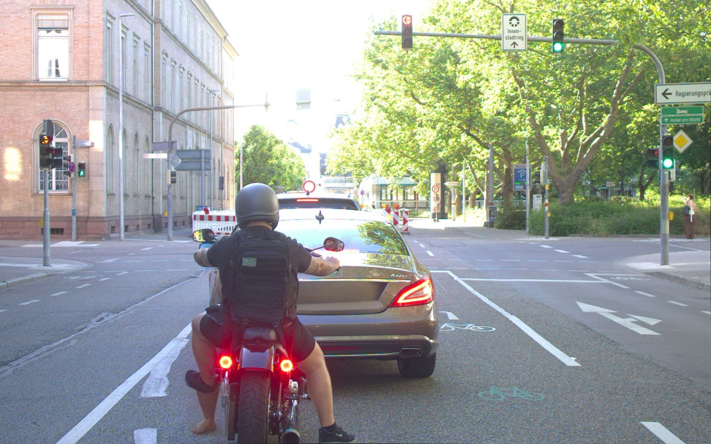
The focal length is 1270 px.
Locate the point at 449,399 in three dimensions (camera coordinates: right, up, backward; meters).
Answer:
(0.74, -1.39, -9.75)

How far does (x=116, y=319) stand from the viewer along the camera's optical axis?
16.9m

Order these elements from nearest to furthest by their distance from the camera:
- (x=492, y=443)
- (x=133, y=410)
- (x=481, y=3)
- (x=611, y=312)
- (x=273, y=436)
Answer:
(x=273, y=436)
(x=492, y=443)
(x=133, y=410)
(x=611, y=312)
(x=481, y=3)

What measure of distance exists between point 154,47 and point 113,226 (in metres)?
12.6

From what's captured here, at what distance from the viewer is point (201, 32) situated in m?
73.0

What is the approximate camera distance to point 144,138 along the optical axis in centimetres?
5521

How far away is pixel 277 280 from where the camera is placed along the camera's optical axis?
704 cm

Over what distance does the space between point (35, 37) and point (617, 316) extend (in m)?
35.8

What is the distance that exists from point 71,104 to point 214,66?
3093cm

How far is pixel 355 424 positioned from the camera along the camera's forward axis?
8623 millimetres

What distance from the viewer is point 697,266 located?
29659mm

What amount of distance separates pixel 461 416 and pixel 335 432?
5.29 ft

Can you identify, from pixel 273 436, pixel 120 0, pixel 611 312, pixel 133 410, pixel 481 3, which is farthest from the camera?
pixel 481 3

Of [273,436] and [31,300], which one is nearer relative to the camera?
[273,436]

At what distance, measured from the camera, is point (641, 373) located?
1142 centimetres

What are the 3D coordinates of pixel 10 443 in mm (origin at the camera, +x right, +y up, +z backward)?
(-2189, -1433, -8098)

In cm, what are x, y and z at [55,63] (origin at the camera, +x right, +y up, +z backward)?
(-1147, 589, -4883)

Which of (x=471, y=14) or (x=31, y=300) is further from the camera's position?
(x=471, y=14)

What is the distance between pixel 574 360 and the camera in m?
12.2

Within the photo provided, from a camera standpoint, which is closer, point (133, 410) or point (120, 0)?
point (133, 410)

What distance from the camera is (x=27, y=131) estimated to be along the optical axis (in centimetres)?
4837

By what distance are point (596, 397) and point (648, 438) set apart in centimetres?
166

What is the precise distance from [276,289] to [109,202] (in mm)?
42204
